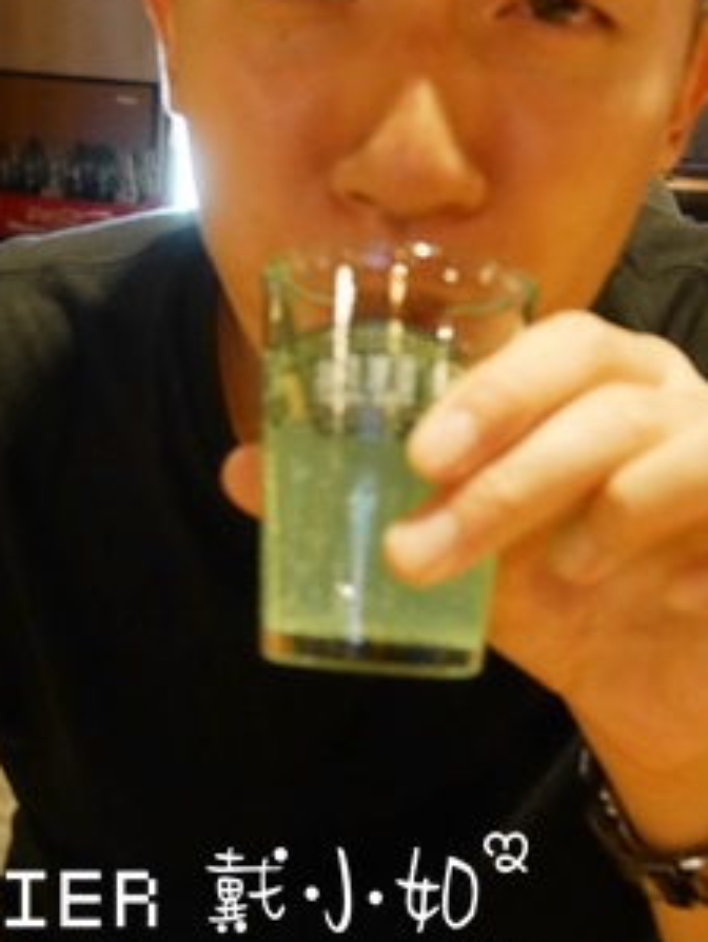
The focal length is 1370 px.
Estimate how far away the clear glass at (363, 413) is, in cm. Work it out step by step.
Endpoints: (404, 245), (377, 676)
True span ~ 9.9 cm
Apparent span = sqrt((404 - 377)**2 + (676 - 245)**2) = 432 px
Depth = focal length * true span / apparent span = 1370 * 9.9 / 432 = 31.4 cm
